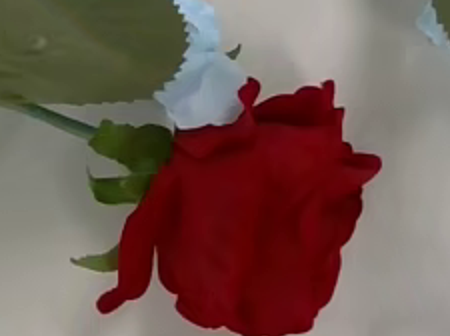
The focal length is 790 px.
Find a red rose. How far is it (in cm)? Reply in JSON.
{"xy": [265, 219], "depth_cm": 20.6}
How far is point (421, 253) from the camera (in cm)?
26.6
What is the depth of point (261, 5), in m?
0.299
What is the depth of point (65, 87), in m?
0.209
